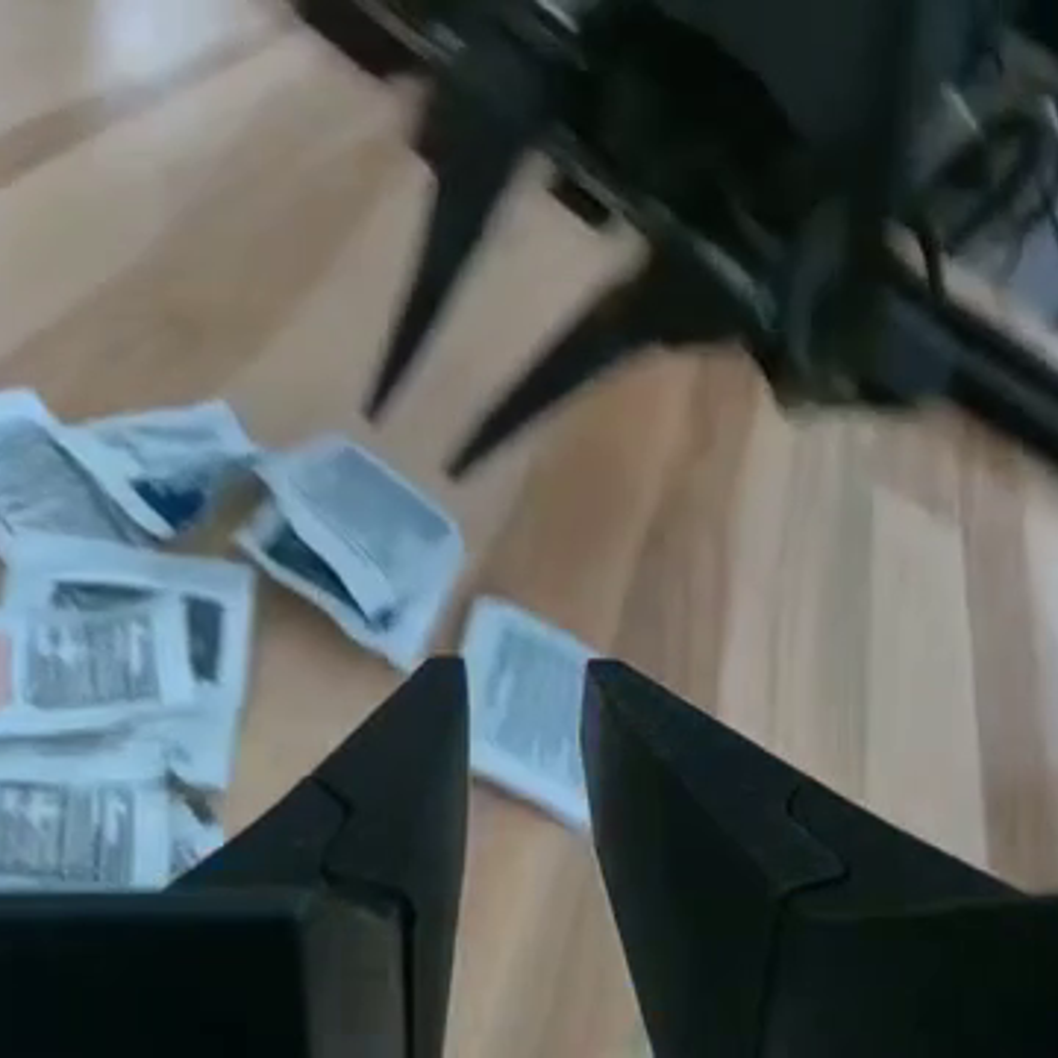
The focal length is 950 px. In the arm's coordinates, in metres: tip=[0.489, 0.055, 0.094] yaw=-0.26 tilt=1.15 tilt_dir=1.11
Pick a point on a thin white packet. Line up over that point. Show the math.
Thin white packet: pixel (524, 659)
Where the gripper would land: (271, 971)
Gap right in the image ~ 0.055 m
Gap up in the image ~ 0.084 m
Image right, in the arm's axes = (cos(yaw), sin(yaw)) = (cos(-0.26), sin(-0.26)) = (0.966, -0.257)
Image up, in the arm's axes = (-sin(yaw), cos(yaw)) = (0.257, 0.966)
Move = gap right * image right + gap up * image up = 0.055 * (0.966, -0.257) + 0.084 * (0.257, 0.966) = (0.075, 0.067) m
New position = tip + move = (0.489, 0.055) + (0.075, 0.067) = (0.564, 0.122) m
Length of the move = sqrt(0.075**2 + 0.067**2) = 0.101 m
Lined up before moving (within 0.02 m)? 0.101 >= 0.02, so no
